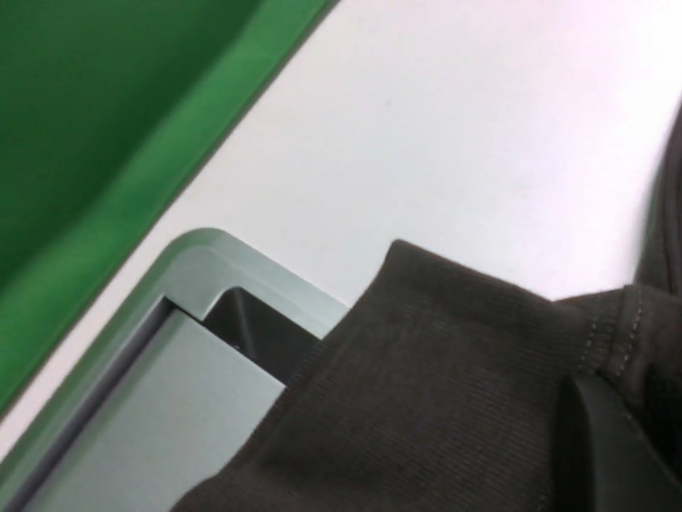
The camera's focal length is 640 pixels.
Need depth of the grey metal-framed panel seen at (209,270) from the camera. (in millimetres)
148 mm
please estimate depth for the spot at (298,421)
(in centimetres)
12.8 cm
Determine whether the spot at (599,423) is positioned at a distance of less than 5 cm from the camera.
nope
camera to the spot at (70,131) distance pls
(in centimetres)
15.9 cm
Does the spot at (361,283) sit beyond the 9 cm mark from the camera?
yep
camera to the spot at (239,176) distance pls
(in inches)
6.2 in
